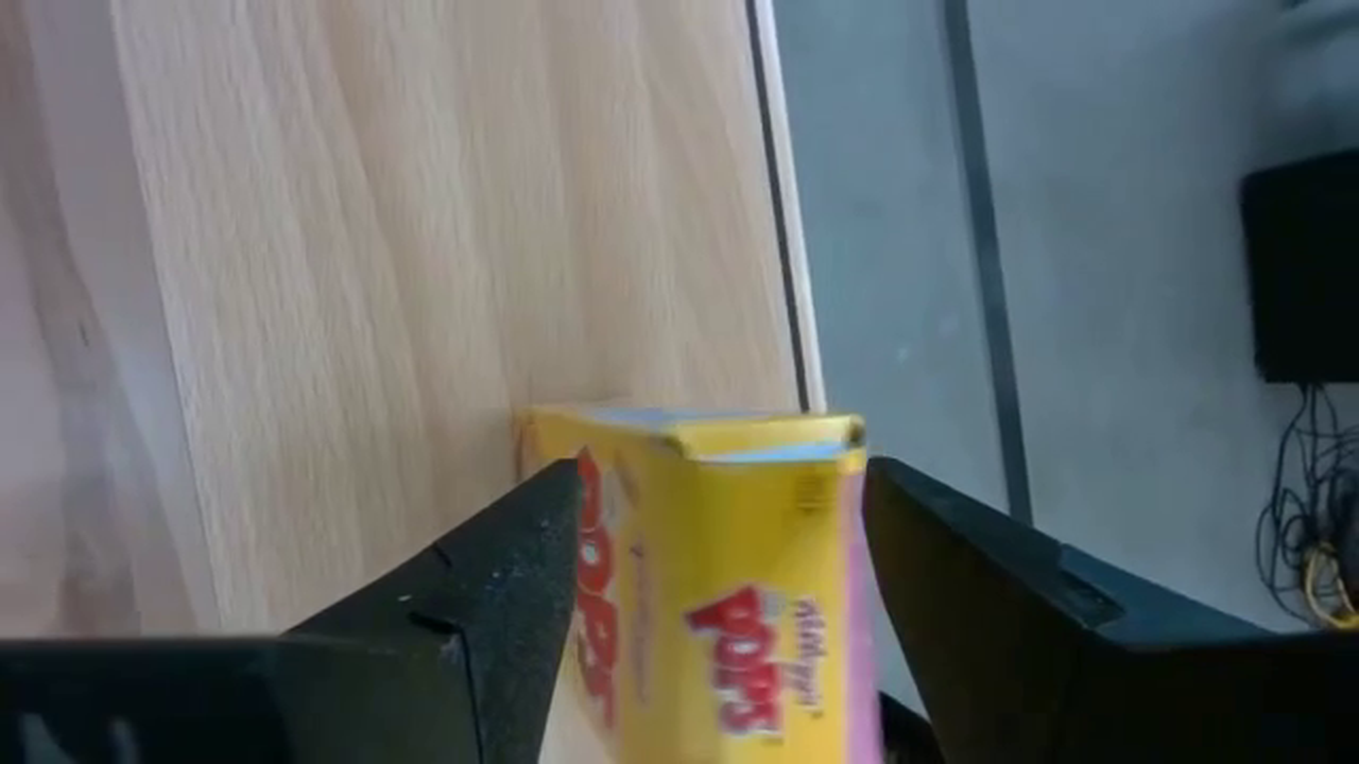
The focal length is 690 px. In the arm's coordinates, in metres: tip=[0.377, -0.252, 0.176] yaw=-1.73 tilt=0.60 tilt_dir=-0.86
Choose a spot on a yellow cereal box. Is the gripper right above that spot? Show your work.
Yellow cereal box: pixel (718, 644)
Where the gripper would land: (743, 494)
Gap right in the picture ≈ -0.001 m
Gap up in the picture ≈ -0.024 m
Picture right, in the arm's axes = (cos(yaw), sin(yaw)) = (cos(-1.73), sin(-1.73)) = (-0.159, -0.987)
Picture up, in the arm's axes = (-sin(yaw), cos(yaw)) = (0.987, -0.159)
Move = gap right × picture right + gap up × picture up = -0.001 × (-0.159, -0.987) + (-0.024) × (0.987, -0.159) = (-0.024, 0.005) m
Goal = tip + move = (0.377, -0.252) + (-0.024, 0.005) = (0.353, -0.247) m
Length of the move = √((-0.024)² + 0.005²) = 0.025 m
Lined up (within 0.02 m)? 0.025 ≥ 0.02, so no
